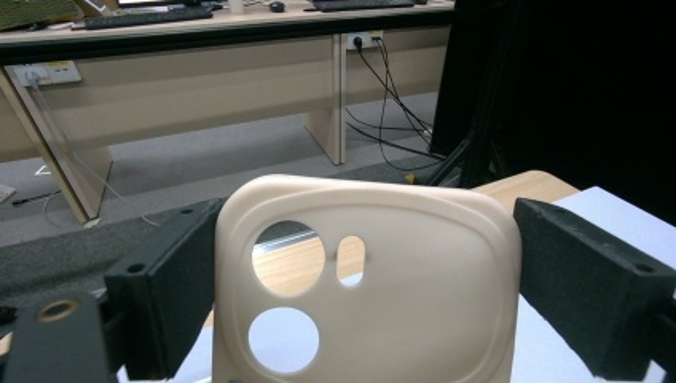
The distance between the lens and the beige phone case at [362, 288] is 9.1 cm.
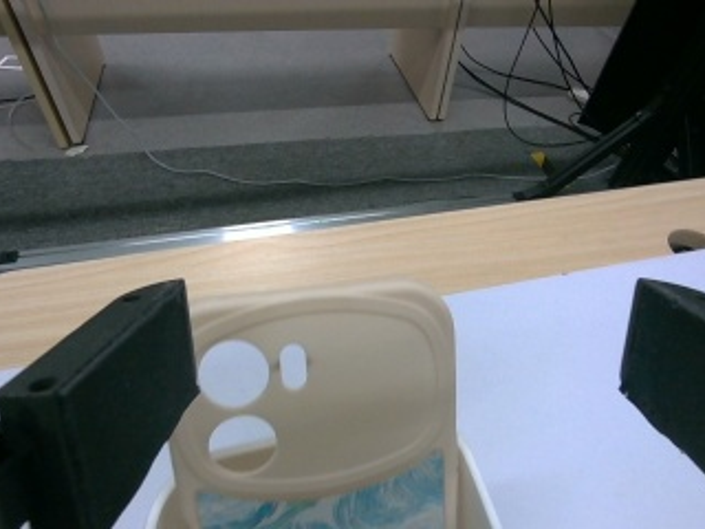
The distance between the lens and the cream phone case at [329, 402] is 13.5 cm.
